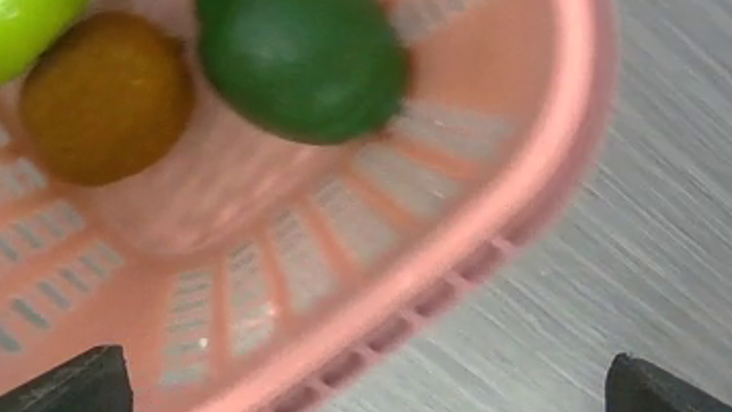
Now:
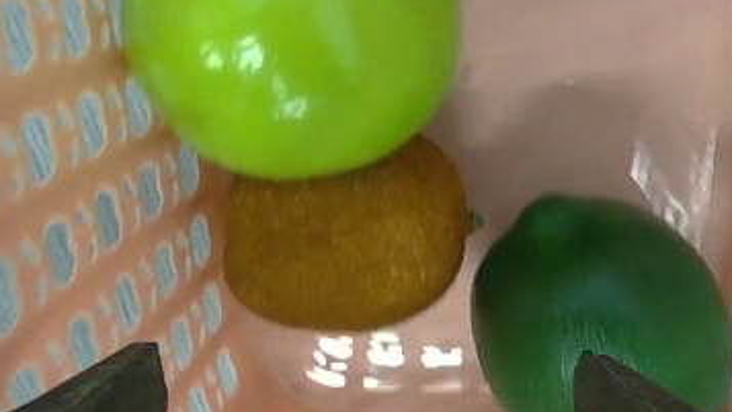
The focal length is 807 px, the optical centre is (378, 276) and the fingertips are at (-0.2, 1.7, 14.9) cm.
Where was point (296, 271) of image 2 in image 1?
[84, 124]
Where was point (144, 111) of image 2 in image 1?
out of view
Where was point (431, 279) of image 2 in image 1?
[168, 82]
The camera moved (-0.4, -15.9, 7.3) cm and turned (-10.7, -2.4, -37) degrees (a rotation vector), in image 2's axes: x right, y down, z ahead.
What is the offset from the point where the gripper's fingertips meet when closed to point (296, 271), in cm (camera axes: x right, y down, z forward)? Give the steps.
In image 1: (84, 124)
Lens distortion: small
Without the rotation = (84, 124) rotated by (10.7, 2.4, 37) degrees = (308, -176)
Disparity in y = -176 − 271 = -447 px
Pixels from centre = -176 − 276 = -452 px
Depth = (focal length × move down − pixels from centre × move ahead) / disparity = (807 × (-15.9) − (-452) × 7.3) / (-447) = (-12831.3 − (-3299.6)) / (-447) = -9531.7 / (-447) = 21.3 cm
Right of the camera = (x − centre x) × depth / focal length = (296 − 378) × 21.3 / 807 = -2.2 cm
Down from the camera = (y − centre y) × depth / focal length = (271 − 276) × 21.3 / 807 = -0.1 cm
From the fingertips = (right, down, depth) − fingertips = (-2.2, -0.1, 21.3) − (-0.2, 1.7, 14.9) = (-2.0, -1.8, 6.4) cm
Would closing now pinch that exact spot? no
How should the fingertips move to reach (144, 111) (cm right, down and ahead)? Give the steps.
In image 1: out of view, so can't triangulate
Depth by eye ≈ 20.3 cm
Right of the camera = (x − centre x) × depth / focal length = (144 − 378) × 20.3 / 807 = -5.9 cm
Down from the camera = (y − centre y) × depth / focal length = (111 − 276) × 20.3 / 807 = -4.2 cm
From the fingertips = (right, down, depth) − fingertips = (-5.9, -4.2, 20.3) − (-0.2, 1.7, 14.9) = (-5.7, -5.9, 5.4) cm
Would closing now pinch that exact spot? no
